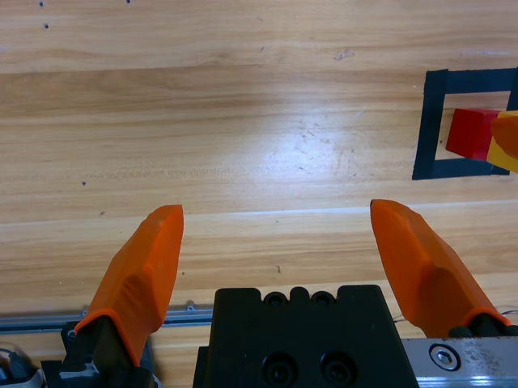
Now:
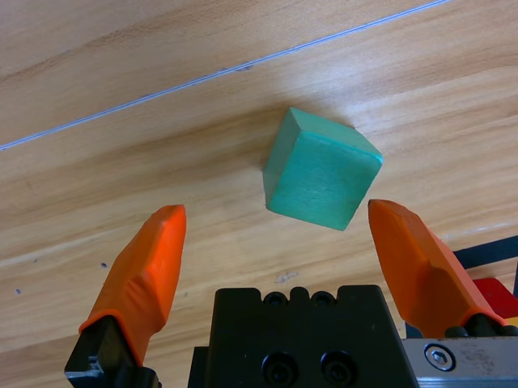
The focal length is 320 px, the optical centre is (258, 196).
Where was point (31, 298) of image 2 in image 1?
[135, 13]
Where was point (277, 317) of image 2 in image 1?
on the gripper
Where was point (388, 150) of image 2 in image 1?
out of view
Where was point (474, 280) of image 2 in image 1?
[477, 107]
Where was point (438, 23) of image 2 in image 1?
out of view
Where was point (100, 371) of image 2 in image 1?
on the gripper
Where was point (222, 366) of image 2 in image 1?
on the gripper
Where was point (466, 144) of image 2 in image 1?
out of view
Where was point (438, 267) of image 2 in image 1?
on the gripper
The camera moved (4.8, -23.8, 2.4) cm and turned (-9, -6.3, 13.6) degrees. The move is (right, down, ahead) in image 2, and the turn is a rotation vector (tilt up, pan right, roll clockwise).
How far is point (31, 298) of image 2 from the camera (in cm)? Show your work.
Match in image 1: (135, 13)
Lens distortion: small
Without the rotation = (135, 13) rotated by (9, 6.3, -13.6) degrees = (116, -16)
Shift in y = -16 - 298 = -314 px
Pixels from centre = -16 - 196 = -212 px
Depth = (focal length · move down - pixels from centre · move ahead) / shift = (320 · (-23.8) - (-212) · 2.4) / (-314) = (-7616 - (-508.8)) / (-314) = -7107.2 / (-314) = 22.6 cm
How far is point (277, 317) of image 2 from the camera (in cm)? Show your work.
Match in image 1: it moves with the camera, so can't triangulate
Depth ≈ 7.4 cm
